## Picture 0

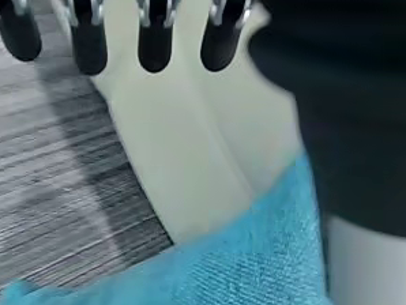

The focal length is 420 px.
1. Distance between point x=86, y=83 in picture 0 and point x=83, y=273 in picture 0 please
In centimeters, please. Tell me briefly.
Roughly 31.2cm.
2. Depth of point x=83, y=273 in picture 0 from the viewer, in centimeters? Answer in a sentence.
The camera is 56.7cm from point x=83, y=273 in picture 0.
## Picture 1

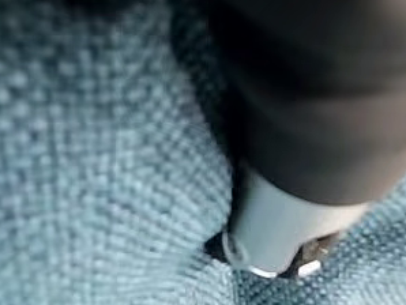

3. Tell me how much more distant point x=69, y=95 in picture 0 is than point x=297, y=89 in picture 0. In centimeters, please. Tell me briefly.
Approximately 60.9cm.
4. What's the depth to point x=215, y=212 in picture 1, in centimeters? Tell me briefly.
Approximately 7.6cm.
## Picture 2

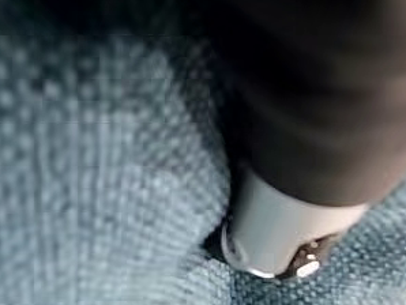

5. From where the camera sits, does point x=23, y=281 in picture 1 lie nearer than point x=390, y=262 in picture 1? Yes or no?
yes
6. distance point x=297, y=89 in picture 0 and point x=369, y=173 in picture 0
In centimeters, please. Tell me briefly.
Estimated: 1.6cm.
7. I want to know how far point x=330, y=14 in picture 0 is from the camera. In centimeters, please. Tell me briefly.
Roughly 6.0cm.
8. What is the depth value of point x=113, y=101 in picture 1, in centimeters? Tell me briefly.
5.8cm, roughly.
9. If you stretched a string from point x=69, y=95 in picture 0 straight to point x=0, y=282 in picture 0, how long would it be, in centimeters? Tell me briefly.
Close to 31.2cm.
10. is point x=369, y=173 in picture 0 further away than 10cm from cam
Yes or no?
no
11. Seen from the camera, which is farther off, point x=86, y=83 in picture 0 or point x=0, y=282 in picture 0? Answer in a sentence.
The farther one is point x=86, y=83 in picture 0.
